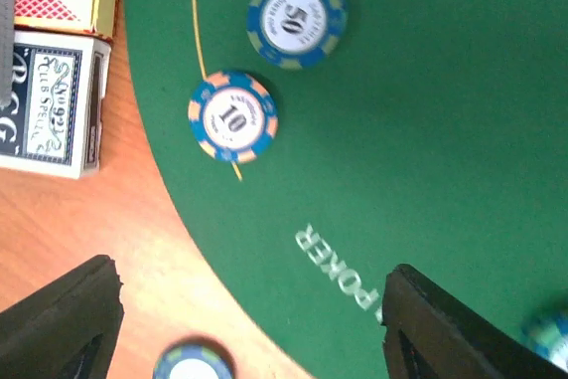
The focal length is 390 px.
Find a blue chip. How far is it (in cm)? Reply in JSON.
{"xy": [297, 10], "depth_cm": 16.3}
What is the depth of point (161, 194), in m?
0.19
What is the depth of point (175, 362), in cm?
19.2
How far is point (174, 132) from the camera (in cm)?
18.9
